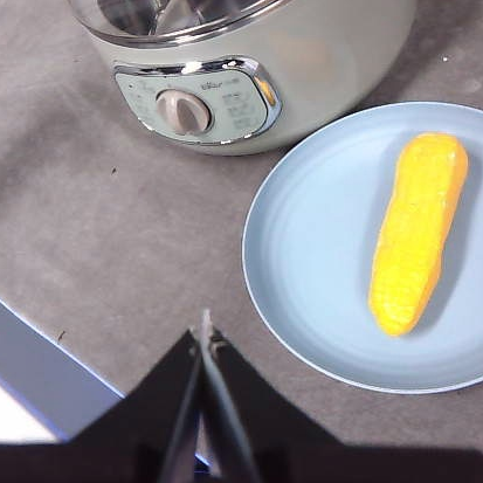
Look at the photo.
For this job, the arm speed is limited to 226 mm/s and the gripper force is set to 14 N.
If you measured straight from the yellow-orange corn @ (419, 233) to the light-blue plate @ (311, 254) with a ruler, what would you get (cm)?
7.7 centimeters
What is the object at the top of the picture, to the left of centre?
A sage-green electric cooking appliance
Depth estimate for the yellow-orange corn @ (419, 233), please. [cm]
30.8 centimeters
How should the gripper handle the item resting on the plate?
It should grasp the item gently across its narrow middle and lift it straight up.
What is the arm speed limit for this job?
226 mm/s
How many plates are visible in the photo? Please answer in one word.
One
